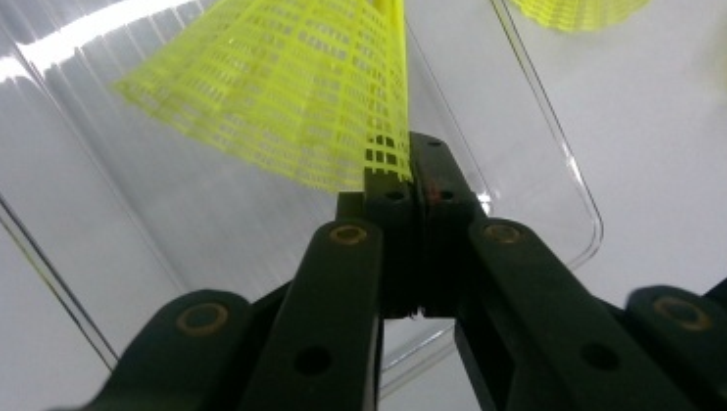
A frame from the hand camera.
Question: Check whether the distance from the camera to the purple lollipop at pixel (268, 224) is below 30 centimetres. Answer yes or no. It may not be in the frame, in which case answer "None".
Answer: None

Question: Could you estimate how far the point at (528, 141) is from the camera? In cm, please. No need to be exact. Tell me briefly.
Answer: The point at (528, 141) appears at a camera distance of 22 centimetres.

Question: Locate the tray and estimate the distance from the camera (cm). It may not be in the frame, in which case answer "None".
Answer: (81, 87), 18 centimetres

